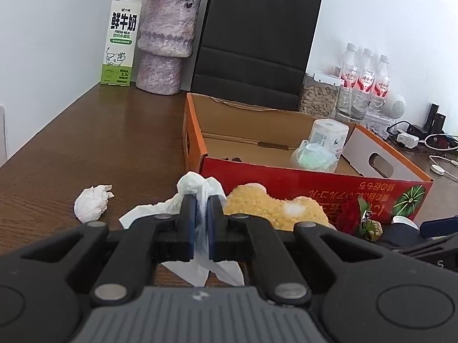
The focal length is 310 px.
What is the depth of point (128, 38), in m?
0.677
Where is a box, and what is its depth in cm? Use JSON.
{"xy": [127, 1], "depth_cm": 64.7}
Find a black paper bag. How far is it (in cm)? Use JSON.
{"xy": [260, 21], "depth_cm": 65.4}
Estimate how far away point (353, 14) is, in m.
0.746
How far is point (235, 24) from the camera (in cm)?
65.6
